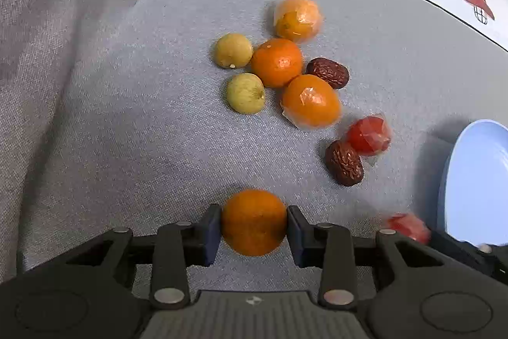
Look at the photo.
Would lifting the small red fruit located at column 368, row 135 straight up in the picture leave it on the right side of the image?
yes

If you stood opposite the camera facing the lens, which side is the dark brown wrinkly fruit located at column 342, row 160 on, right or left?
left

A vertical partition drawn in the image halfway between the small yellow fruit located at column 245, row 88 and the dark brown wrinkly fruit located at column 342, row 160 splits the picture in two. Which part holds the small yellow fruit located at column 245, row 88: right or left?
left

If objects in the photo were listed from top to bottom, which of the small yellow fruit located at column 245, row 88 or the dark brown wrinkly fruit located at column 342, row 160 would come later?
the dark brown wrinkly fruit

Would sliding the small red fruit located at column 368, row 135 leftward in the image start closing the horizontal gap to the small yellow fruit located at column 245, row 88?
yes

